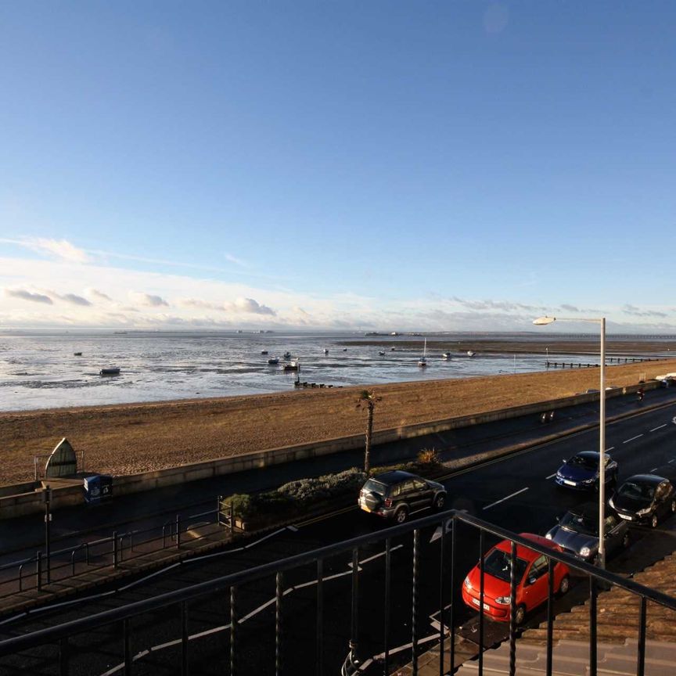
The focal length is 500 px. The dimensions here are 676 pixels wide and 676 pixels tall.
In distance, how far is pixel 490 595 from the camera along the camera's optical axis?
38.8 feet

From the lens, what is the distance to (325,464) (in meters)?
25.4

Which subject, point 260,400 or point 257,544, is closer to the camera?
point 257,544

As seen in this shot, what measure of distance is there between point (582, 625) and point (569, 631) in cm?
35

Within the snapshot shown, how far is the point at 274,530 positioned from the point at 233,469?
276 inches

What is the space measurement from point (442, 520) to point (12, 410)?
178 feet

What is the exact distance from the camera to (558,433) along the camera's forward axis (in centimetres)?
3334

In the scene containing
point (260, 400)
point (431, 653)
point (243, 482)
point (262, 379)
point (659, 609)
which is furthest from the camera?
point (262, 379)

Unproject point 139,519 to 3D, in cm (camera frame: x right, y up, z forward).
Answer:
(-712, -653, 1797)

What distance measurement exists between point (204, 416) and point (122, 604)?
2894cm

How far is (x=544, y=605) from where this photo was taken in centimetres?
1254

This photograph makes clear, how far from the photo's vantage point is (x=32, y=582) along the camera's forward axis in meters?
13.5

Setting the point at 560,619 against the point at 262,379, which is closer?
the point at 560,619

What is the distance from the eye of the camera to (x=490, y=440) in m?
31.2

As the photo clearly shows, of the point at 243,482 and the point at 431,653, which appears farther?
the point at 243,482

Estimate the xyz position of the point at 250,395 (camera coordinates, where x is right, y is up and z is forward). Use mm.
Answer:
(-9903, -6528, 56844)

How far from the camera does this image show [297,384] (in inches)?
2667

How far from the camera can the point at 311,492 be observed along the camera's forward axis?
758 inches

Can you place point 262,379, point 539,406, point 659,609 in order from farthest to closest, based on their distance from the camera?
point 262,379 > point 539,406 > point 659,609

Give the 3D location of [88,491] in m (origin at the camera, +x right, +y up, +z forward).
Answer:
(-9.49, -5.86, 19.08)

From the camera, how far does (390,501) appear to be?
18.1 metres

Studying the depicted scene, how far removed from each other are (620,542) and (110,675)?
1511 centimetres

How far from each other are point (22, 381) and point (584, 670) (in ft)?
265
